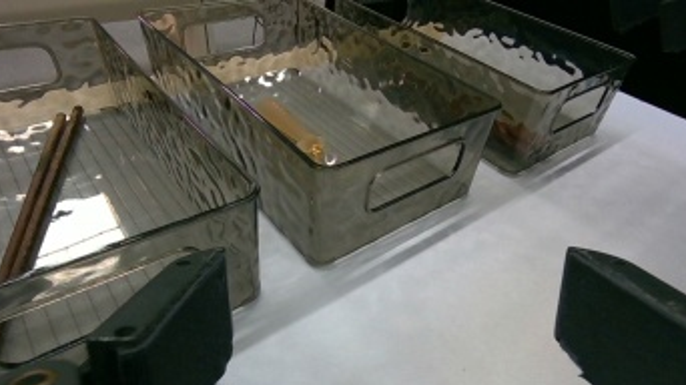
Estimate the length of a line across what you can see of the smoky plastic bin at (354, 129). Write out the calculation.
Physical size ≈ 27.6 cm
Edge pixels: (146, 45), (446, 204)
Apparent size = √((446 − 146)² + (204 − 45)²) = 340 px
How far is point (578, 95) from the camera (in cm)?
35.1
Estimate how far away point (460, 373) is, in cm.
22.9
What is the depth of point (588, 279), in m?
0.084
